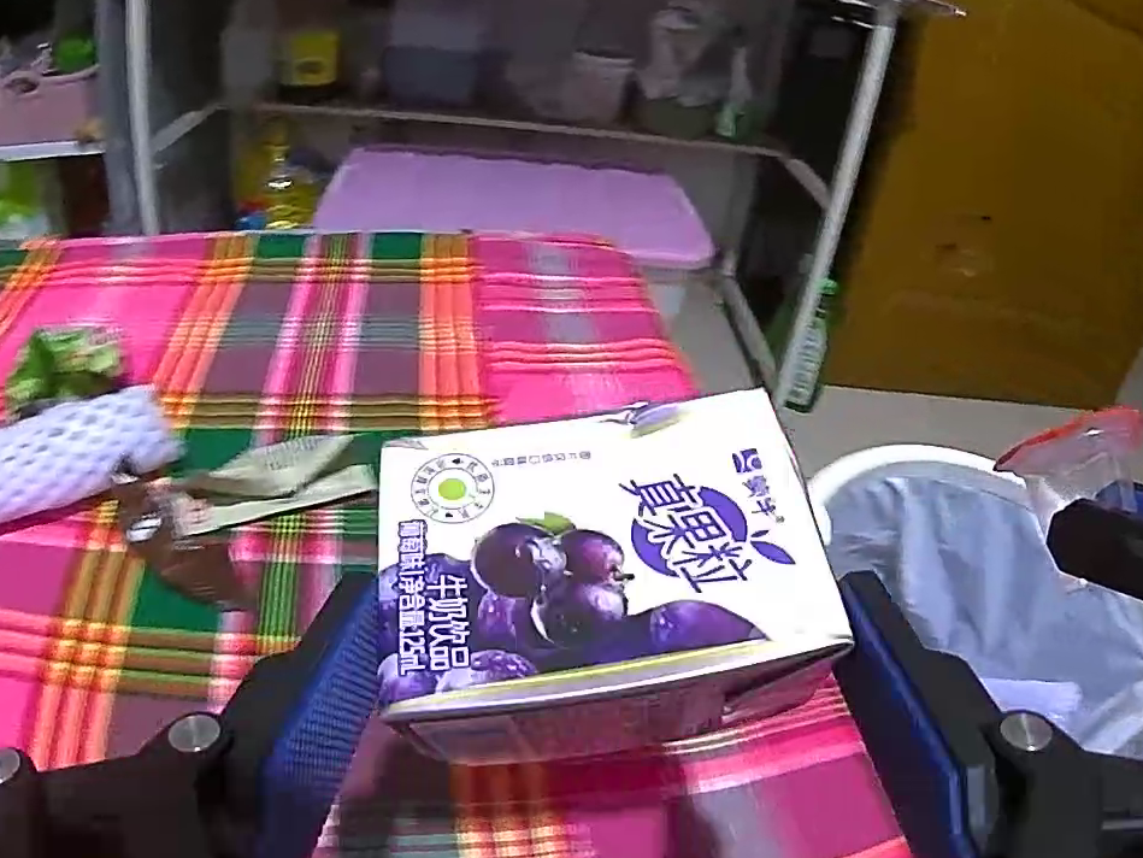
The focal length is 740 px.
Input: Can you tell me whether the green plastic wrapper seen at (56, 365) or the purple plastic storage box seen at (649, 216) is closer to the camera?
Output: The green plastic wrapper
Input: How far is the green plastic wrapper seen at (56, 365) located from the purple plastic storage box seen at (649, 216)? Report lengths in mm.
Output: 883 millimeters
